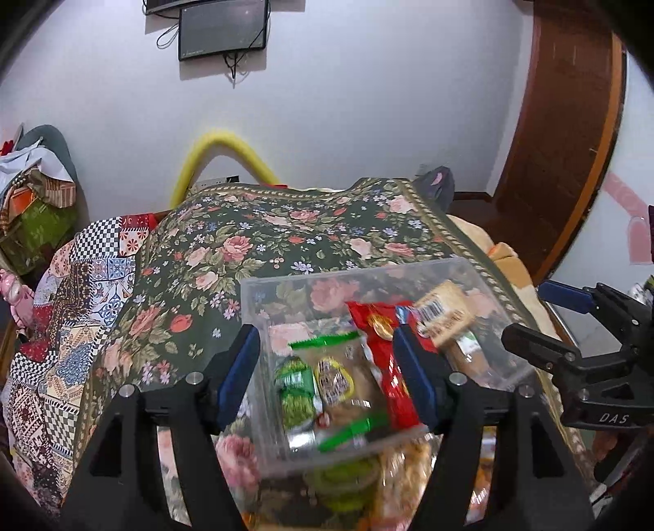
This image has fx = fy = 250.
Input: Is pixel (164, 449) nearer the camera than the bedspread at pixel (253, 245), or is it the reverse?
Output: Pixel (164, 449)
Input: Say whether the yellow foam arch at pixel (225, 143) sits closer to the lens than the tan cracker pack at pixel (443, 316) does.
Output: No
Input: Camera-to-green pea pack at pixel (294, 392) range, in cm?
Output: 17.4 cm
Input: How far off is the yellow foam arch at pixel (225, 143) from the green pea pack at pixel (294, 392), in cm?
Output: 123.1 cm
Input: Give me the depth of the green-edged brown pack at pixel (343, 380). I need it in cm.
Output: 18.2 cm
